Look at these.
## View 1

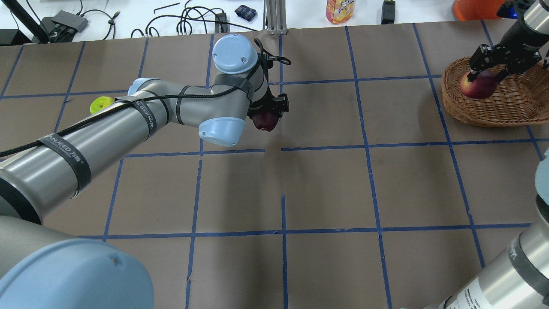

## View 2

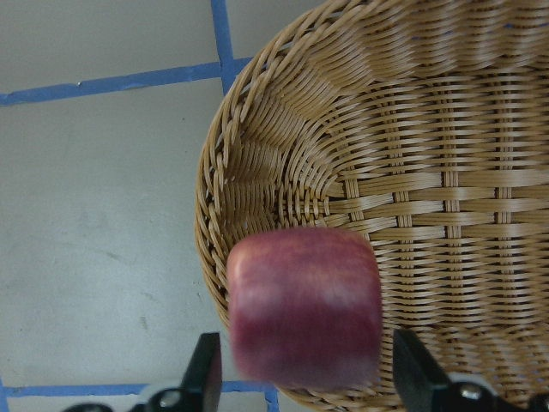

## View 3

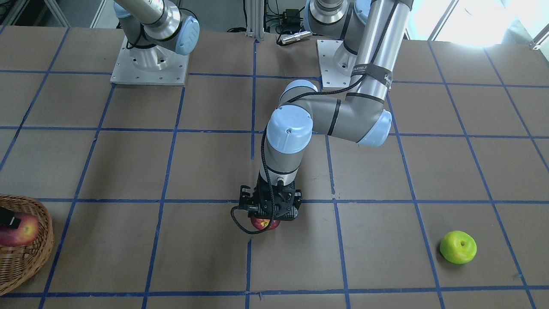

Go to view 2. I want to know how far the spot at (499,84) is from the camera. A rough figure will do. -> 239 millimetres
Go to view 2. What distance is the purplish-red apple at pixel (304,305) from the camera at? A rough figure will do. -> 175 millimetres
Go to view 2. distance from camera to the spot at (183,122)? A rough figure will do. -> 280 millimetres
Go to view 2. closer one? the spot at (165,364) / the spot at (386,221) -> The spot at (386,221)
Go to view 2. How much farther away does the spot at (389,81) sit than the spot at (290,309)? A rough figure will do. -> 70 millimetres
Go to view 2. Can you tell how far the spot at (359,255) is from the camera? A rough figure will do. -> 189 millimetres
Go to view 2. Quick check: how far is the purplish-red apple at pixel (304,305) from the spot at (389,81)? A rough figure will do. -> 151 millimetres
